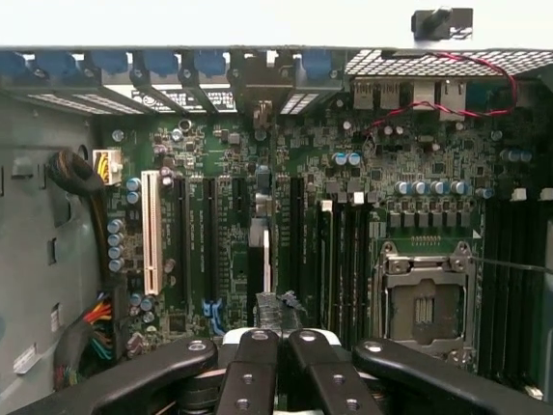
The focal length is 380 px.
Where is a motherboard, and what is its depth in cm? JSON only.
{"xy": [320, 207], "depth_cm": 26.2}
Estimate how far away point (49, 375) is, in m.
0.206
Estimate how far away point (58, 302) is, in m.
0.219
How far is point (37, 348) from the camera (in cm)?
19.7
